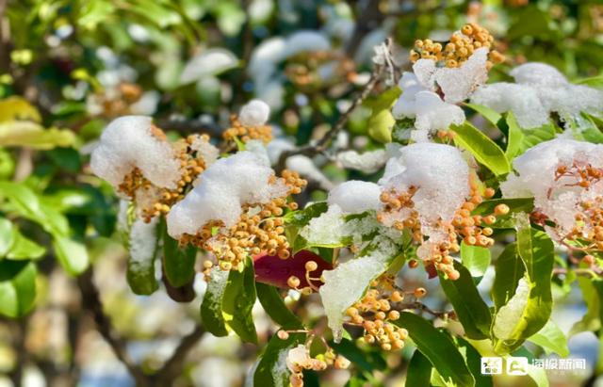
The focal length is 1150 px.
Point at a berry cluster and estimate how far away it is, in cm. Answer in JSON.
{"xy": [451, 230], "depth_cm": 59.2}
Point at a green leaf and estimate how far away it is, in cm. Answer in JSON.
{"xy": [537, 282], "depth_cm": 61.2}
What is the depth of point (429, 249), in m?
0.593
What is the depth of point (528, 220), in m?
0.619
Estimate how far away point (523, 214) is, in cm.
61.9
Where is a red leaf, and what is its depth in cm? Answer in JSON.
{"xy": [287, 268], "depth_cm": 64.7}
